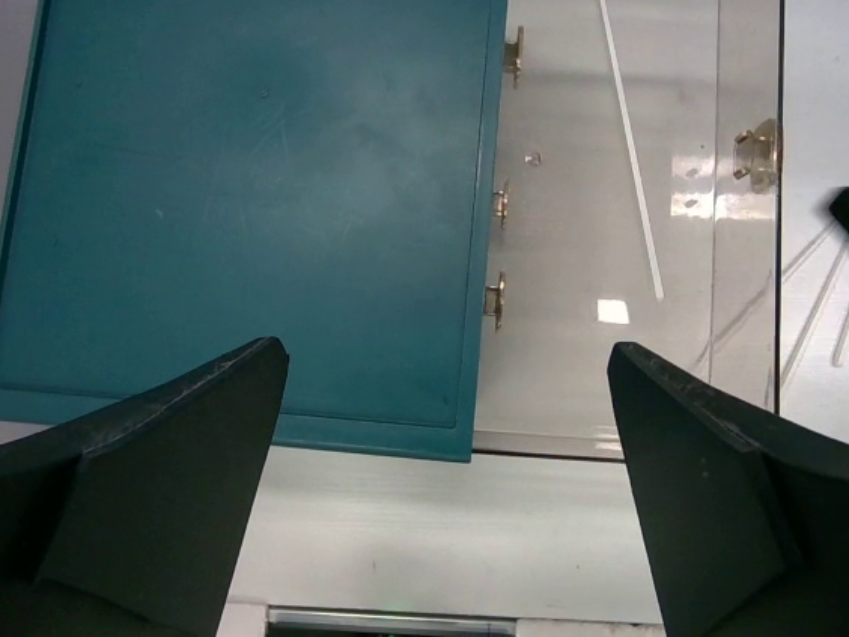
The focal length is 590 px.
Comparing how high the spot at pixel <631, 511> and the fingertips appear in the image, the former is lower.
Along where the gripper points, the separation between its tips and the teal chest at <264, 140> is 14.9 centimeters.
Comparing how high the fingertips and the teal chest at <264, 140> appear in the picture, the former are lower.
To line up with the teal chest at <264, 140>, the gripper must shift left.
